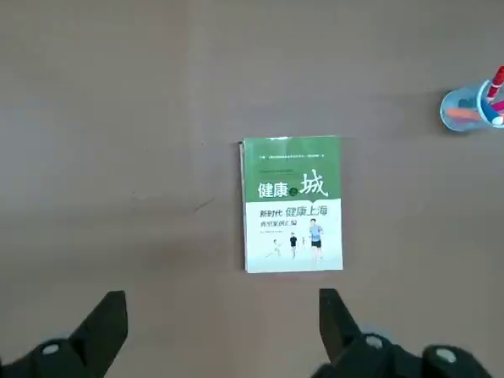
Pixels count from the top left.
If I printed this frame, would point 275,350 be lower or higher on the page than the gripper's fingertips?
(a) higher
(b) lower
b
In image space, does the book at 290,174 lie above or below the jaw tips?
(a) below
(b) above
b
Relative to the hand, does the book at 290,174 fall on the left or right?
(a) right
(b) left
a
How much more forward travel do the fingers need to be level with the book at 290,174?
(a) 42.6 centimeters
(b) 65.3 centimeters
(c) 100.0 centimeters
a
